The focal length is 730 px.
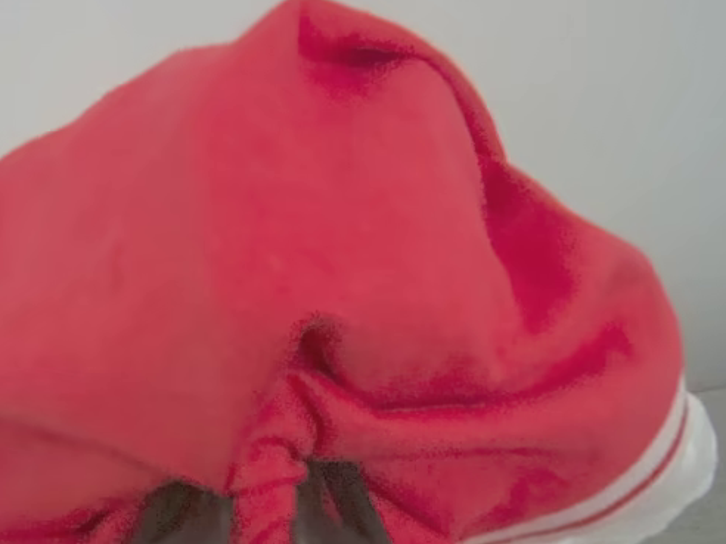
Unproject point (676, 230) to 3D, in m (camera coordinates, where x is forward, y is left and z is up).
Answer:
(0.611, -0.247, 0.032)

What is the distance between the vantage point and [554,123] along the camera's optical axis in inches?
19.92

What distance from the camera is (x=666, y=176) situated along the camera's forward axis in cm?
56.3

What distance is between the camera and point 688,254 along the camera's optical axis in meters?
0.634

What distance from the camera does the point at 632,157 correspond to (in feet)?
1.772

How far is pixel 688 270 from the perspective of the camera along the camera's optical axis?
653mm

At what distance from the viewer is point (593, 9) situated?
447 mm

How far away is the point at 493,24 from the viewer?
0.441 metres

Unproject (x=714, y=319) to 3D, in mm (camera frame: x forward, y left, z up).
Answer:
(715, -325, -45)

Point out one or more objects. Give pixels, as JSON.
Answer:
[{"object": "shirt", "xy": [244, 245]}]

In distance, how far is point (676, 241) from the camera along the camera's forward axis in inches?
24.40
